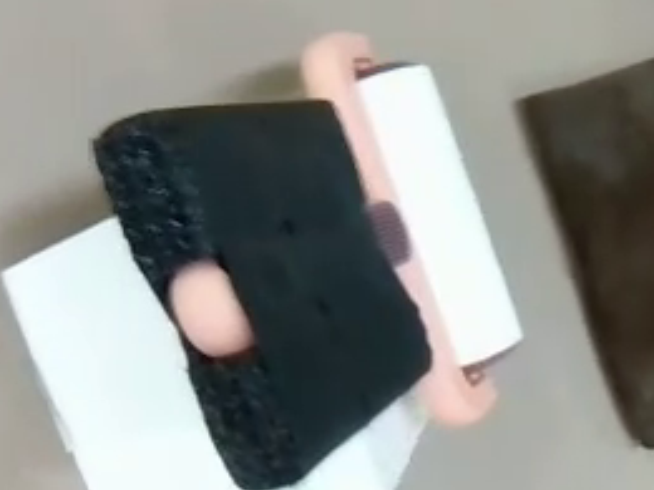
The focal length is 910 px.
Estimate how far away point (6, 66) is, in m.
0.282
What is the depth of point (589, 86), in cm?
38.6
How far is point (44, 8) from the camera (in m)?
0.288
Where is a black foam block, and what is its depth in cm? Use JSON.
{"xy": [240, 184], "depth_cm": 18.8}
